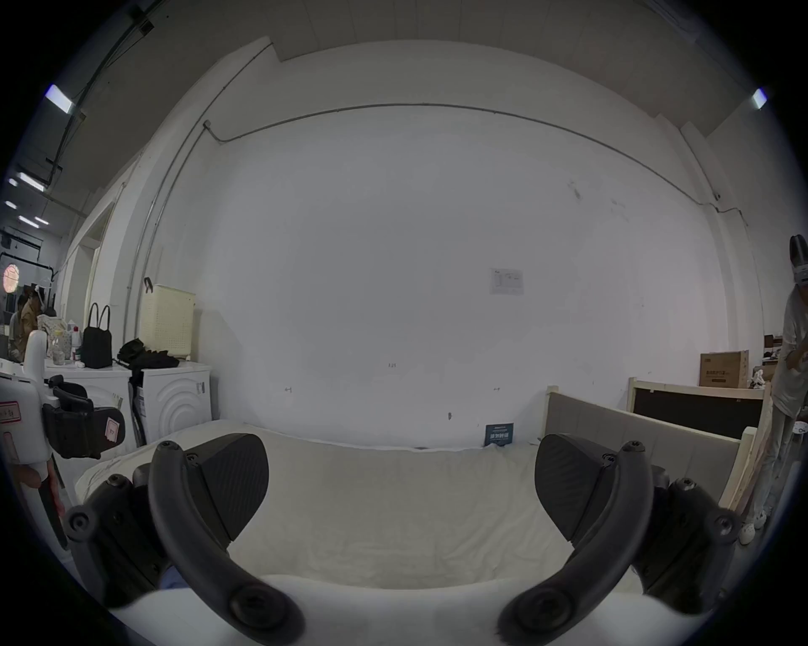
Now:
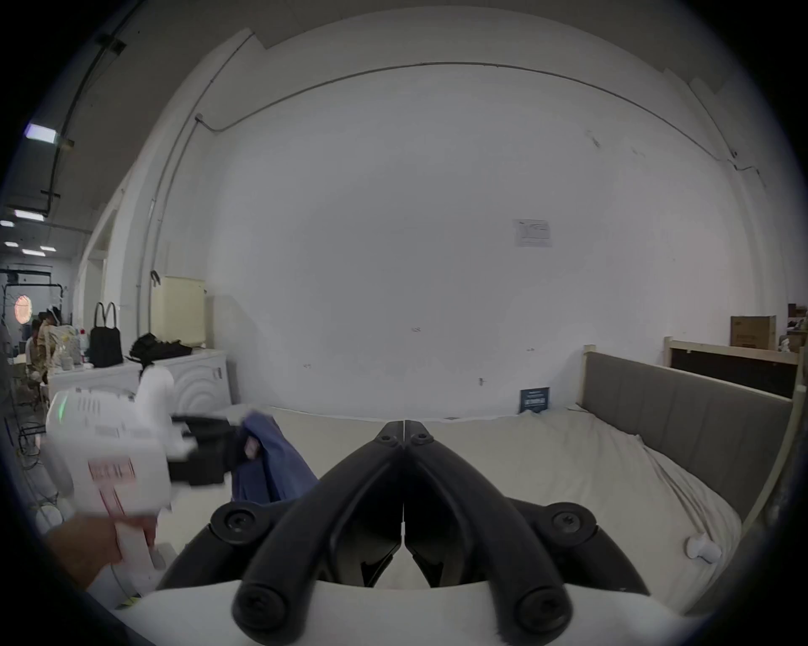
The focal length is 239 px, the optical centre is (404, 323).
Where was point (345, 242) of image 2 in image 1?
[333, 277]
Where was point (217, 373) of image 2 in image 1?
[201, 387]
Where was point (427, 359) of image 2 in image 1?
[401, 393]
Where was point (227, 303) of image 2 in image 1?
[215, 319]
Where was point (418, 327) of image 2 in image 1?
[394, 363]
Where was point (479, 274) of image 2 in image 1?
[453, 318]
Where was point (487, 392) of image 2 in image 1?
[455, 426]
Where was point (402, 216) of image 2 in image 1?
[389, 258]
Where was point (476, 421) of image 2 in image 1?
[443, 452]
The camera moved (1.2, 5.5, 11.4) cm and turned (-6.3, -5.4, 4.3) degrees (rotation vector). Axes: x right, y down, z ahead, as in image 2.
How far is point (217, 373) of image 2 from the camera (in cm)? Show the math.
Match in image 1: (201, 387)
Lens distortion: too large to triangulate
Depth by eye ≈ 120.7 cm
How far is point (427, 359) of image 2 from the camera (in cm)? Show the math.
Match in image 1: (401, 393)
Lens distortion: small
Without the rotation = (401, 393) rotated by (6.3, 5.4, -4.3) degrees = (428, 365)
Shift in y = 365 − 359 = 6 px, too small to triangulate
Depth by eye ≈ 124.1 cm
